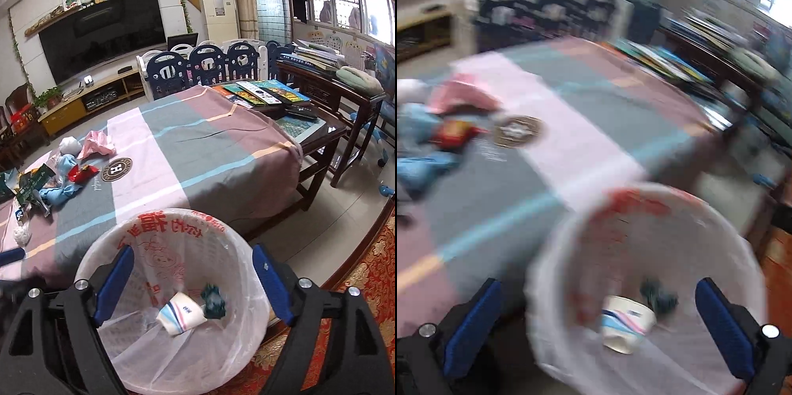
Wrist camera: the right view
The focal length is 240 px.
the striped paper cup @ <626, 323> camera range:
34.8 centimeters
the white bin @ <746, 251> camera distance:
27.6 centimeters
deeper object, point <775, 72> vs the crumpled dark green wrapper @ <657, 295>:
point <775, 72>
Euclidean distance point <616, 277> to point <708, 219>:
17.4 centimeters
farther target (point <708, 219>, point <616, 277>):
point <616, 277>
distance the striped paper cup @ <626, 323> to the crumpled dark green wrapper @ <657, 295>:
8.1 centimeters
